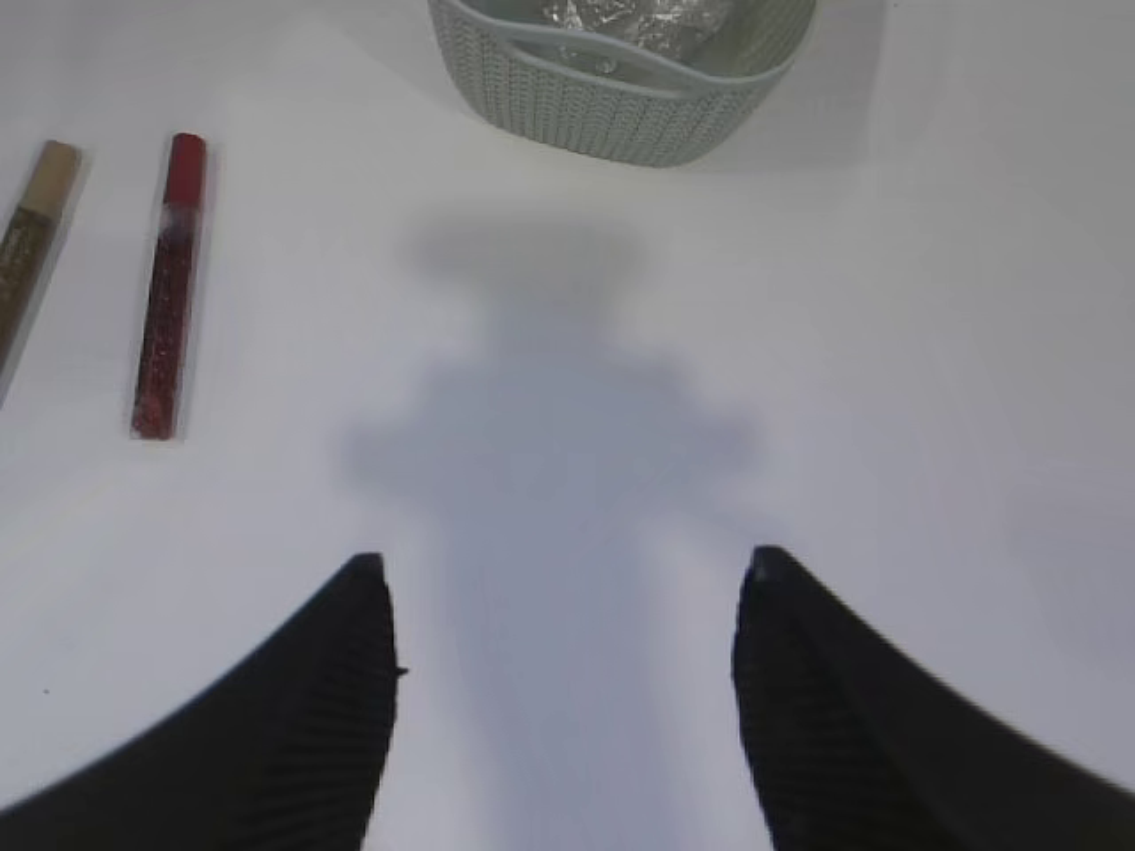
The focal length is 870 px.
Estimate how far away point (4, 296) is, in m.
0.344
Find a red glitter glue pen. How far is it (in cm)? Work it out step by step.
Pixel: (171, 282)
Edges: (151, 437), (191, 135)
Apparent size = √((191 - 151)² + (437 - 135)²) = 305 px
Physical size ≈ 13.0 cm
Distance = focal length × physical size / apparent size = 870 × 13.0 / 305 = 37.1 cm
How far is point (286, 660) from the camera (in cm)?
8.8
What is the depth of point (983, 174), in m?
0.425
